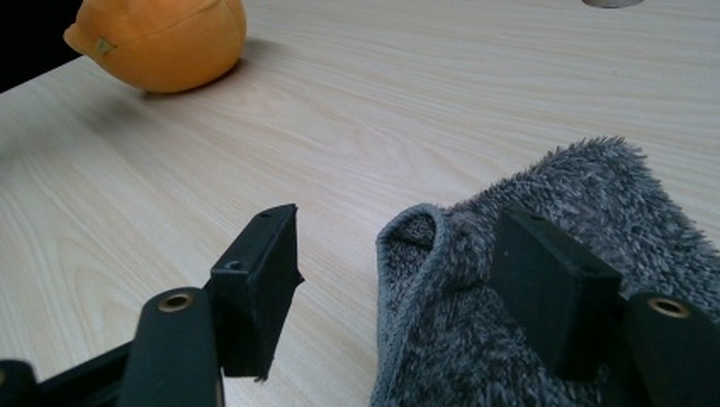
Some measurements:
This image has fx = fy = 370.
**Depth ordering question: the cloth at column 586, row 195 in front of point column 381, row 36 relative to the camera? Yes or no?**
yes

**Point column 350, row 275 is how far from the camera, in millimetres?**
around 180 mm

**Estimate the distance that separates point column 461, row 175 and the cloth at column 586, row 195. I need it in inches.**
around 3.1 in

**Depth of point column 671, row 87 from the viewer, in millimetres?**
around 231 mm

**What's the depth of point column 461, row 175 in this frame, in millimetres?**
around 213 mm

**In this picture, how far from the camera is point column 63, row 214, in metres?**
around 0.260 m

